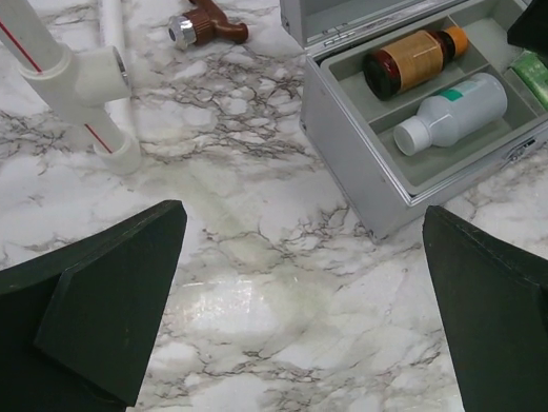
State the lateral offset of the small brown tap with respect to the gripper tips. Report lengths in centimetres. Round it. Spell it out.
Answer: left by twelve centimetres
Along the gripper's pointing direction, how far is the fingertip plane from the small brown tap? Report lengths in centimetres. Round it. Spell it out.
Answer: thirty-five centimetres
